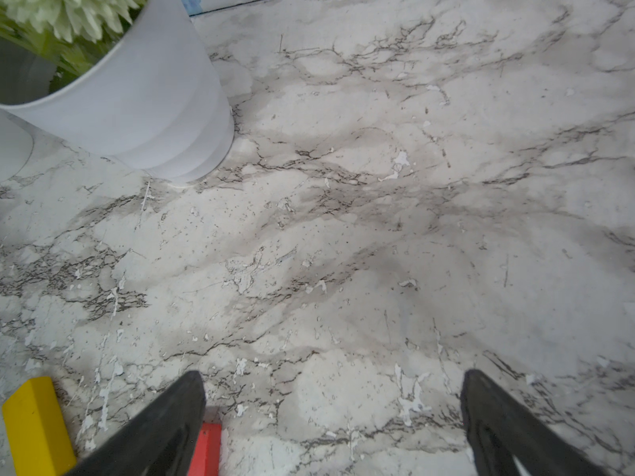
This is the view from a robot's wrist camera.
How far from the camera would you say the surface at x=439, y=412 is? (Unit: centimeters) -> 15.8cm.
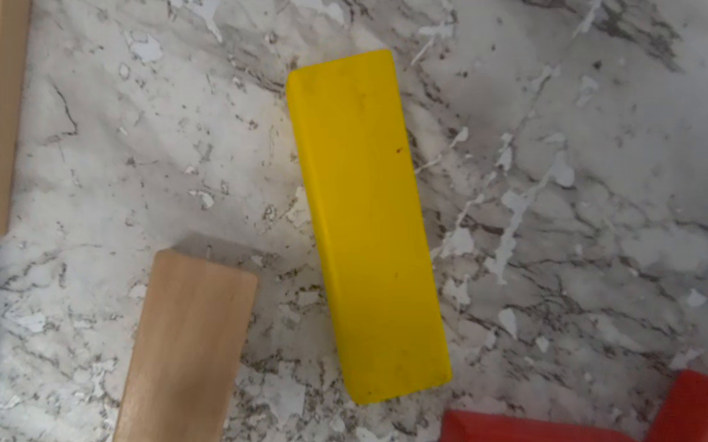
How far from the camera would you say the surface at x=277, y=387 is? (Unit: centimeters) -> 13.2cm.
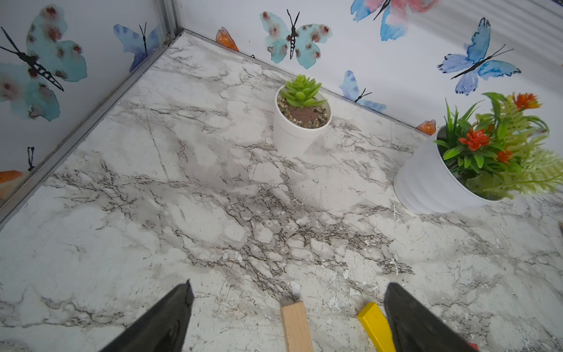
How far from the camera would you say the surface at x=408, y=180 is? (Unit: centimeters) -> 35.4cm.
